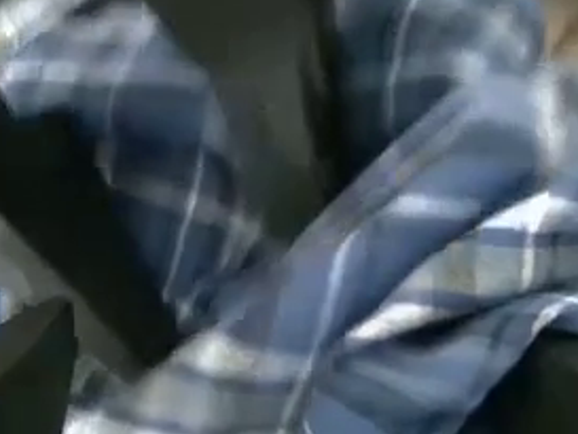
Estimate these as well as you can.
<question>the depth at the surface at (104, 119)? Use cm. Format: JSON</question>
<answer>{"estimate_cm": 16.1}</answer>
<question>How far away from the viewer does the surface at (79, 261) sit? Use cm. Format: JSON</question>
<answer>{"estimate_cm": 13.9}</answer>
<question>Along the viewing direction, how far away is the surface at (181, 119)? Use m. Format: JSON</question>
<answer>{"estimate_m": 0.155}</answer>
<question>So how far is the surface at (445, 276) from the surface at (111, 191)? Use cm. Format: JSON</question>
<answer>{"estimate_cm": 9.0}</answer>
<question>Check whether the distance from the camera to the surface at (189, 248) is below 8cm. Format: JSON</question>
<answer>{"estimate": false}</answer>
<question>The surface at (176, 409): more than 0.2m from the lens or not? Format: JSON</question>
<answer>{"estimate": false}</answer>
